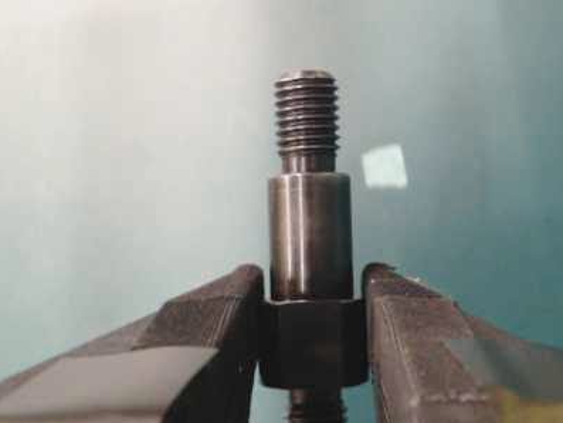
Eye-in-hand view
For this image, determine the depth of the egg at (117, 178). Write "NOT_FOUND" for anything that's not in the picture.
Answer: NOT_FOUND
Between the shaft at (311, 312) and the spot at (543, 293), what's closest to the camera? Write "NOT_FOUND" for anything that's not in the picture.
Answer: the shaft at (311, 312)
